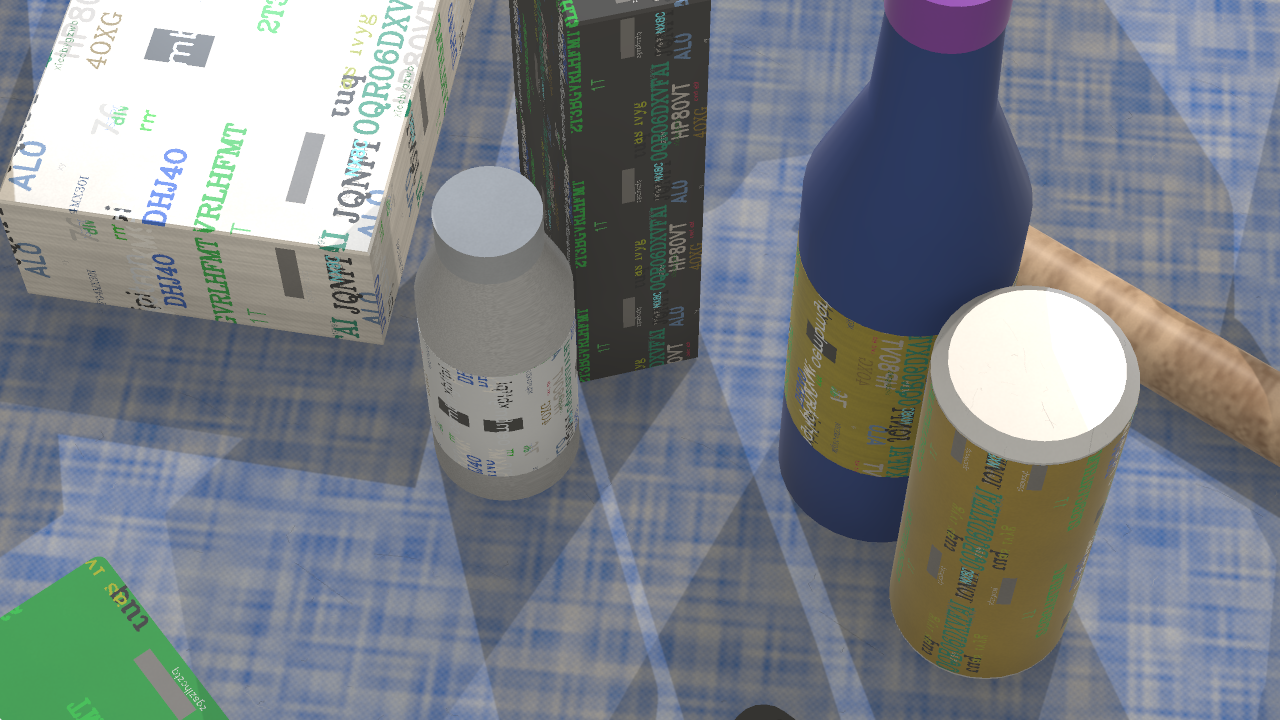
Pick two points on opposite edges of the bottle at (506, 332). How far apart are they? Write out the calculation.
Actual size ~ 4.4 cm
Edge pixels: (419, 337), (575, 329)
Size in the image = sqrt((575 - 419)**2 + (337 - 329)**2) = 156 px
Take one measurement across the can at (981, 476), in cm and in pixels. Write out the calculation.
Actual size ~ 5.2 cm
Edge pixels: (911, 463), (1105, 501)
Size in the image = sqrt((1105 - 911)**2 + (501 - 463)**2) = 198 px
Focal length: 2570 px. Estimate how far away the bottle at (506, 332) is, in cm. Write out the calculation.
Distance = focal length * actual size / size in the image = 2570 * 4.4 / 156 = 72.5 cm
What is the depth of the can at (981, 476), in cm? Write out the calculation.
Distance = focal length * actual size / size in the image = 2570 * 5.2 / 198 = 67.5 cm
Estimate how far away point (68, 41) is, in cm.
80.8
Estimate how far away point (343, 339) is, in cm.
81.0
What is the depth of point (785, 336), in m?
0.811
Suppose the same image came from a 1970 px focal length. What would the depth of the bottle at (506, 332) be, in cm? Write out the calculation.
Distance = focal length * actual size / size in the image = 1970 * 4.4 / 156 = 55.6 cm
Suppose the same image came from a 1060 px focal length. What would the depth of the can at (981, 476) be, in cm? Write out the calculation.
Distance = focal length * actual size / size in the image = 1060 * 5.2 / 198 = 27.8 cm
